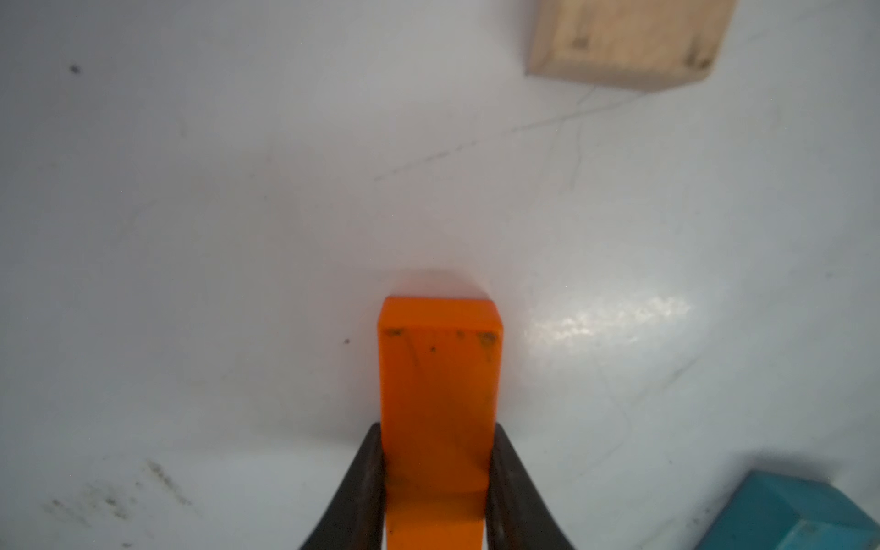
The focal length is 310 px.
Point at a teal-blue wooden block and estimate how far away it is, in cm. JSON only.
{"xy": [783, 512], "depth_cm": 8.8}
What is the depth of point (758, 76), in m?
0.062
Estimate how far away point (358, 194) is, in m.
0.072
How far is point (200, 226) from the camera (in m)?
0.076
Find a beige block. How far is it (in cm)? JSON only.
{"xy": [643, 44], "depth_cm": 5.1}
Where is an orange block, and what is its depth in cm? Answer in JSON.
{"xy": [438, 337], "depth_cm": 6.8}
